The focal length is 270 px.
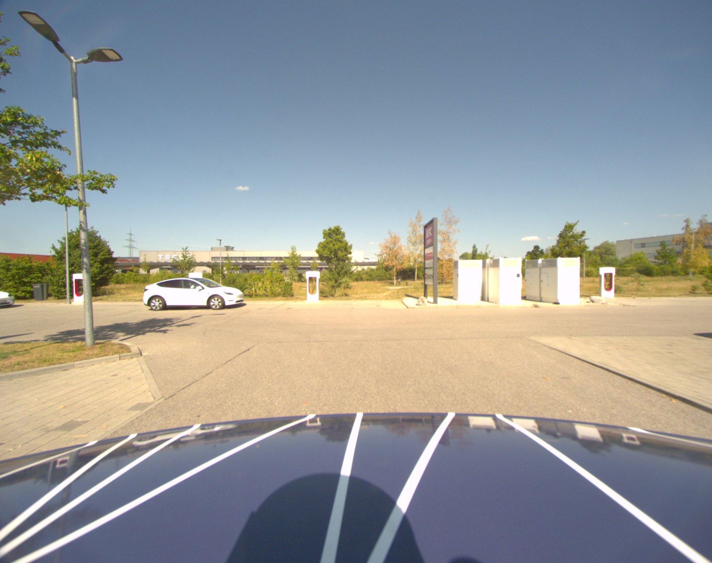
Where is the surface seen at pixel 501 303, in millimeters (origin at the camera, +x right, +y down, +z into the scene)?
(7047, 1078, 12962)

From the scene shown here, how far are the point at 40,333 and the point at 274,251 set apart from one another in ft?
241

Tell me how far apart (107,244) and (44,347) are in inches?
831

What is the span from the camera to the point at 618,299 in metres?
15.1

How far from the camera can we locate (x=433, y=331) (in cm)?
771

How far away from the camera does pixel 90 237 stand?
2219 cm

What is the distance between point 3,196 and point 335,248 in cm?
1703

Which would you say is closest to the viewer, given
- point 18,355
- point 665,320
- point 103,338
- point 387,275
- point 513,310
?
point 18,355

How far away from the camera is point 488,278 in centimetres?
1440

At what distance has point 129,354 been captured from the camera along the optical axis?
226 inches

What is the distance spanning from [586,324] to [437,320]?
4480 mm

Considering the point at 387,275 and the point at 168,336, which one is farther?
the point at 387,275

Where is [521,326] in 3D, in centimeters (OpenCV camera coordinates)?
(502, 135, 816)

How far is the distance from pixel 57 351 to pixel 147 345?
1597mm

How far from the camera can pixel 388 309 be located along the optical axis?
13476 millimetres

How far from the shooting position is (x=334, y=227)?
2209 centimetres

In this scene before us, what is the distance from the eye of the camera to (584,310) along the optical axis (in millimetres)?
12190

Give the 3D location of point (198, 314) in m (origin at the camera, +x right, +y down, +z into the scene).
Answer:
(-7.38, 1.54, 12.87)

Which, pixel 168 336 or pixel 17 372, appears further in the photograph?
pixel 168 336

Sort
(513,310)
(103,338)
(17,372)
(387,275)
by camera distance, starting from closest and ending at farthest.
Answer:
1. (17,372)
2. (103,338)
3. (513,310)
4. (387,275)

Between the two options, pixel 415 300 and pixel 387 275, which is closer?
pixel 415 300

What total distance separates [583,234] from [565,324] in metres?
20.3

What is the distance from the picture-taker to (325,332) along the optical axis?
807cm
